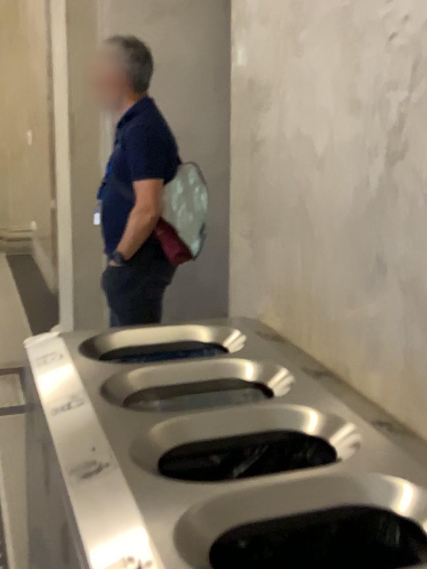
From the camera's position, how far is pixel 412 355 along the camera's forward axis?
4.47 ft

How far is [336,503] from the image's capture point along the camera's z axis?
1.17 metres

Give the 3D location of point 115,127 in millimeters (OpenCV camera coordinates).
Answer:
(-364, -582, 2964)

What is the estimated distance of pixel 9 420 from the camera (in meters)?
3.97

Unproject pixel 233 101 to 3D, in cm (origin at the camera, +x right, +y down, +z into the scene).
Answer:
(5, -48, 208)

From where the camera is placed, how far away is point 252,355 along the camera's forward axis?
6.10 ft

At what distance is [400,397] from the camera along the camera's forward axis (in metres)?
1.41

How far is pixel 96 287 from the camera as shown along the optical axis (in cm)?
415

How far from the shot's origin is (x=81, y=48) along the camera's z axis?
385 centimetres

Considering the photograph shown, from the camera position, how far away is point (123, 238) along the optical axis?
2994 mm

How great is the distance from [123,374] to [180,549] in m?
0.70

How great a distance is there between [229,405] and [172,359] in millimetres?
318

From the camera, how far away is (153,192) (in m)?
2.94

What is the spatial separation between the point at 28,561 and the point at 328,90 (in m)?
2.01

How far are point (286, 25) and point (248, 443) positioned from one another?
93cm

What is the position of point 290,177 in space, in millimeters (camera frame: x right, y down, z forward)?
(174, -242, 1793)
